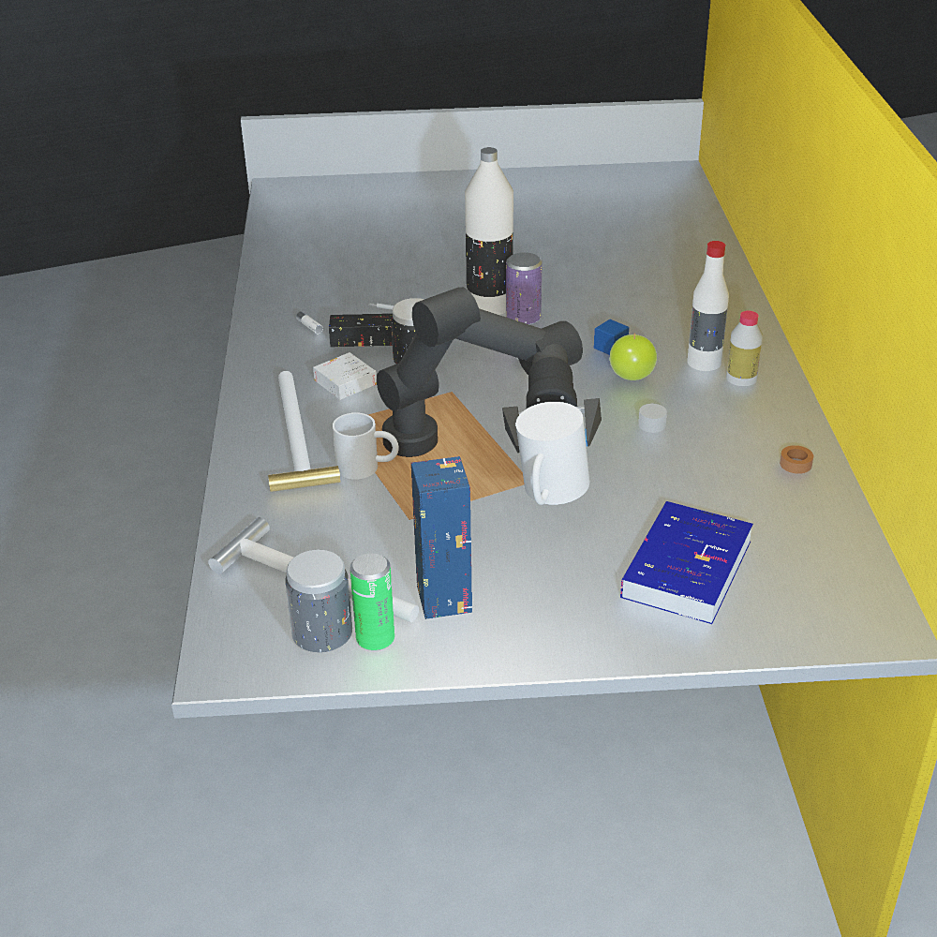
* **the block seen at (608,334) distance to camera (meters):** 2.40
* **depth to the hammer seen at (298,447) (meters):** 2.16
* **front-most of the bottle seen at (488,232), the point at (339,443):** point at (339,443)
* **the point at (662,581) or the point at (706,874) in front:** point at (662,581)
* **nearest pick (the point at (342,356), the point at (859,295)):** point at (859,295)
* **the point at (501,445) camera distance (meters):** 2.20
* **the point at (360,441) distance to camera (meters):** 2.09
